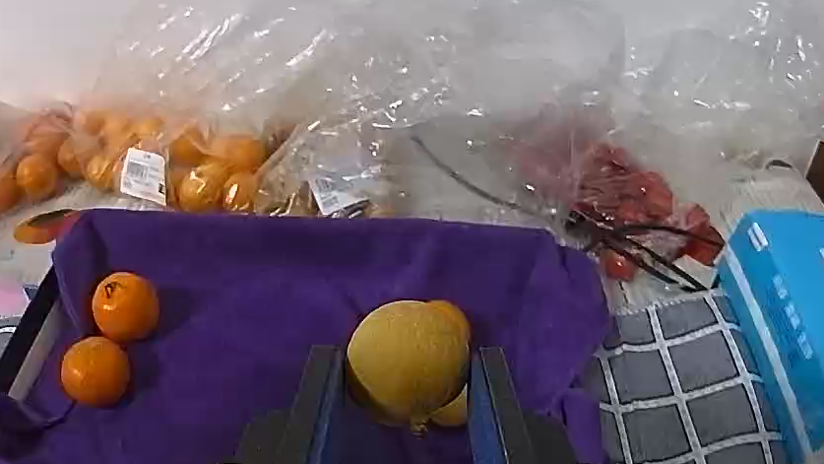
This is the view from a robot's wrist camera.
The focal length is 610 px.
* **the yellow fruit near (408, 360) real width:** 0.9 inches
